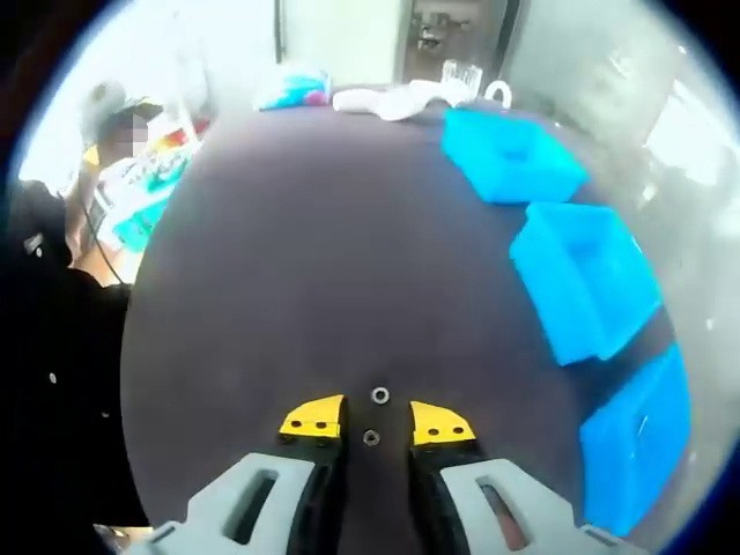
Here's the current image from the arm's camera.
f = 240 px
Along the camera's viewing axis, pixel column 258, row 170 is 222 mm out.
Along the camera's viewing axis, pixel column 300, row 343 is 141 mm out.
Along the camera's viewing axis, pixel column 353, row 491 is 100 mm out.
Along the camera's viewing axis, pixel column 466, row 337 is 151 mm out.
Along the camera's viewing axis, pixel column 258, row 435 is 111 mm out.
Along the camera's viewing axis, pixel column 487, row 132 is 249 mm out.
